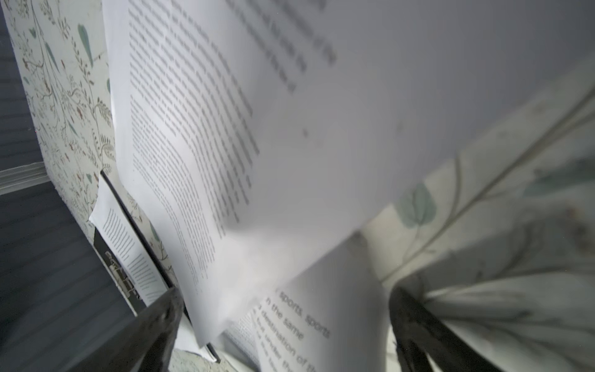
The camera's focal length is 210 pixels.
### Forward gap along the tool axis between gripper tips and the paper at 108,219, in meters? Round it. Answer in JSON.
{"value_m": 0.24}

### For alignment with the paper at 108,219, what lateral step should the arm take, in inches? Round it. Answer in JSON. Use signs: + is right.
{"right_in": -12}

